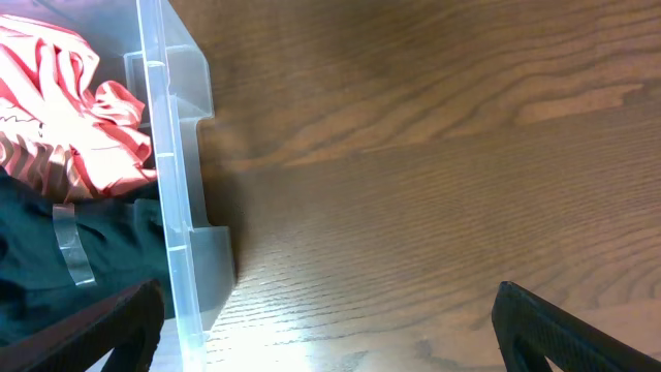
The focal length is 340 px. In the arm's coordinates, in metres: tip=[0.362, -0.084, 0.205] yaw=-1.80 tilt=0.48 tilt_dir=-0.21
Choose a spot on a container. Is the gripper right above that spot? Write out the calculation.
Container: at (152, 27)
Where the gripper would land: (330, 235)
Error right in the picture ≈ -0.101 m
Error up in the picture ≈ 0.127 m
Picture right, in the arm's axes = (cos(yaw), sin(yaw)) = (cos(-1.80), sin(-1.80)) = (-0.227, -0.974)
Picture up, in the arm's axes = (-sin(yaw), cos(yaw)) = (0.974, -0.227)
Move = error right * picture right + error up * picture up = -0.101 * (-0.227, -0.974) + 0.127 * (0.974, -0.227) = (0.147, 0.070) m
Target = tip + move = (0.362, -0.084) + (0.147, 0.070) = (0.509, -0.014) m
Length of the move = sqrt(0.147^2 + 0.070^2) = 0.163 m
Lined up (within 0.02 m)? 0.163 >= 0.02, so no
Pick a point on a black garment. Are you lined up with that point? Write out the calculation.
Black garment: at (120, 222)
Where the gripper would land: (330, 235)
Error right in the picture ≈ -0.147 m
Error up in the picture ≈ 0.015 m
Picture right, in the arm's axes = (cos(yaw), sin(yaw)) = (cos(-1.80), sin(-1.80)) = (-0.227, -0.974)
Picture up, in the arm's axes = (-sin(yaw), cos(yaw)) = (0.974, -0.227)
Move = error right * picture right + error up * picture up = -0.147 * (-0.227, -0.974) + 0.015 * (0.974, -0.227) = (0.048, 0.140) m
Target = tip + move = (0.362, -0.084) + (0.048, 0.140) = (0.410, 0.056) m
Length of the move = sqrt(0.048^2 + 0.140^2) = 0.148 m
Lined up (within 0.02 m)? 0.148 >= 0.02, so no
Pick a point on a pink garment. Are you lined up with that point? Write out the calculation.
Pink garment: at (74, 146)
Where the gripper would land: (330, 235)
Error right in the picture ≈ -0.196 m
Error up in the picture ≈ 0.071 m
Picture right, in the arm's axes = (cos(yaw), sin(yaw)) = (cos(-1.80), sin(-1.80)) = (-0.227, -0.974)
Picture up, in the arm's axes = (-sin(yaw), cos(yaw)) = (0.974, -0.227)
Move = error right * picture right + error up * picture up = -0.196 * (-0.227, -0.974) + 0.071 * (0.974, -0.227) = (0.114, 0.175) m
Target = tip + move = (0.362, -0.084) + (0.114, 0.175) = (0.476, 0.091) m
Length of the move = sqrt(0.114^2 + 0.175^2) = 0.209 m
Lined up (within 0.02 m)? 0.209 >= 0.02, so no
